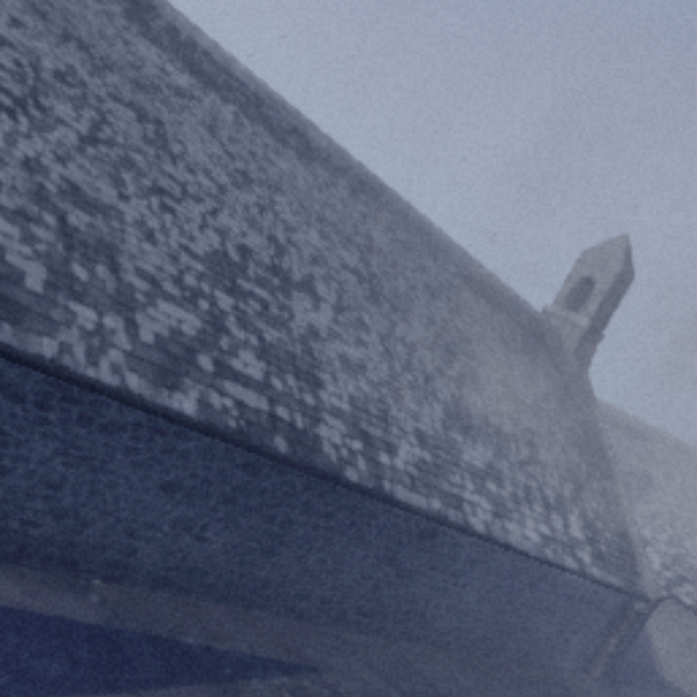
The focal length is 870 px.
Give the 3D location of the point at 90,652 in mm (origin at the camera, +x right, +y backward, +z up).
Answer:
(-3300, -10880, -3852)

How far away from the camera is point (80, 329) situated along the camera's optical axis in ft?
38.0

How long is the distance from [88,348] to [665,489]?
3498 cm

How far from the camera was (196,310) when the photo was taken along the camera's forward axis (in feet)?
45.8

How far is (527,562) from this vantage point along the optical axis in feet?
71.5

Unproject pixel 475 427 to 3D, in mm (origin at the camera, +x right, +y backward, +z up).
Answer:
(3049, -21496, -1909)

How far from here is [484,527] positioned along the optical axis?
19667 mm

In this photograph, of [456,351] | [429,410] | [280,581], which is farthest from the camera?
[456,351]

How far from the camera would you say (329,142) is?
826 inches

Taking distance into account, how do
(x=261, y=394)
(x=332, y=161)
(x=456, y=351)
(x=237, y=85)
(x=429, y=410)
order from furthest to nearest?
(x=456, y=351), (x=332, y=161), (x=429, y=410), (x=237, y=85), (x=261, y=394)

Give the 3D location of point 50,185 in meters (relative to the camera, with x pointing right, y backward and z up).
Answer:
(-4.35, -12.30, 2.36)

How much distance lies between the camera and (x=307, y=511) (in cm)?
1562

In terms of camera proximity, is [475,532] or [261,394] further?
[475,532]

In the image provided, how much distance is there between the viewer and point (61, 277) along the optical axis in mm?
11697

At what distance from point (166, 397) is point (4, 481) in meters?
2.51

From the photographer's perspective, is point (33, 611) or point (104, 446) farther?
point (104, 446)

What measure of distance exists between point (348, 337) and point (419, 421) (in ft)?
8.67

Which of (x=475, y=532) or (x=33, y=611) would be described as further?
(x=475, y=532)

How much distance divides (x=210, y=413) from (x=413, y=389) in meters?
7.16

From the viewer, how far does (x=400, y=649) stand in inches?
727

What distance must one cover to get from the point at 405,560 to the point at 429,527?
2.78 ft

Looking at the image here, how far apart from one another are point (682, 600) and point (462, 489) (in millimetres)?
19953

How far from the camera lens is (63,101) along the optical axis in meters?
13.4
